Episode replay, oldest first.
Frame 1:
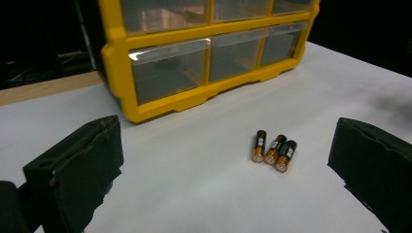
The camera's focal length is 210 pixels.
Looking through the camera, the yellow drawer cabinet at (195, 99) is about 334 millimetres away.
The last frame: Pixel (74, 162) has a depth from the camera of 61 millimetres.
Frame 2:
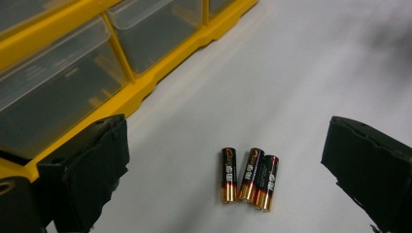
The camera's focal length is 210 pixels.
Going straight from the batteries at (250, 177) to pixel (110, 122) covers 138 millimetres.
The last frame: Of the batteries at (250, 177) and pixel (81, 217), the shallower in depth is pixel (81, 217).
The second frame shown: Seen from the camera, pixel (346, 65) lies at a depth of 271 millimetres.
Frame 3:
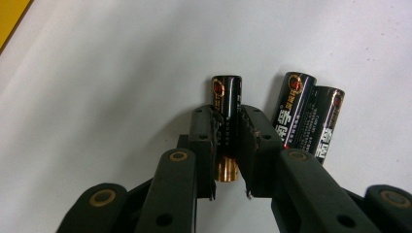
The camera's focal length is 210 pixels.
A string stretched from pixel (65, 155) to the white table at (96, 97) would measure 36 millimetres.
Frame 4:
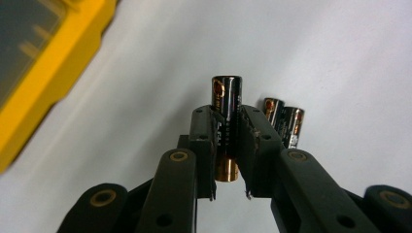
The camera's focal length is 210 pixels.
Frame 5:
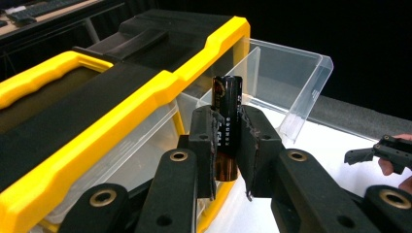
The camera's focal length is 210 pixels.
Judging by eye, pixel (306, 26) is 1075 millimetres from the camera.
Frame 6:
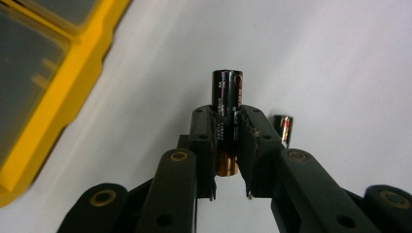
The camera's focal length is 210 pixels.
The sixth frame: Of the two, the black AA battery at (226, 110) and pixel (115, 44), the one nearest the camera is the black AA battery at (226, 110).
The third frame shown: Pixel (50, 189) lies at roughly 115 millimetres from the camera.
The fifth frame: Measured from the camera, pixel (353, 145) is 469 millimetres away.
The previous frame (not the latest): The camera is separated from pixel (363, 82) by 1120 millimetres.
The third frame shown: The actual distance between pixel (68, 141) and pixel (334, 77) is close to 143 millimetres.
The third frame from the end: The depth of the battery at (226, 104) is 87 millimetres.
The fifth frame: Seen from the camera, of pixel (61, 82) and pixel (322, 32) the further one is pixel (322, 32).
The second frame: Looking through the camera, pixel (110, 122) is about 83 millimetres away.
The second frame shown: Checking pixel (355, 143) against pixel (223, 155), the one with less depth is pixel (355, 143).
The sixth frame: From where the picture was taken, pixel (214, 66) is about 167 millimetres away.
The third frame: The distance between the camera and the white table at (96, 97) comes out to 110 millimetres.
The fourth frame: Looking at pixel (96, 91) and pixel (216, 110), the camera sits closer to pixel (216, 110).
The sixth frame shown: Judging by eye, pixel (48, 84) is 152 millimetres from the camera.
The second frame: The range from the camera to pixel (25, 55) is 127 millimetres.
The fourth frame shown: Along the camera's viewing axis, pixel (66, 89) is 157 millimetres out.
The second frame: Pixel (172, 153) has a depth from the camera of 211 millimetres.
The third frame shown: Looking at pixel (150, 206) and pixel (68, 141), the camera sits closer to pixel (150, 206).
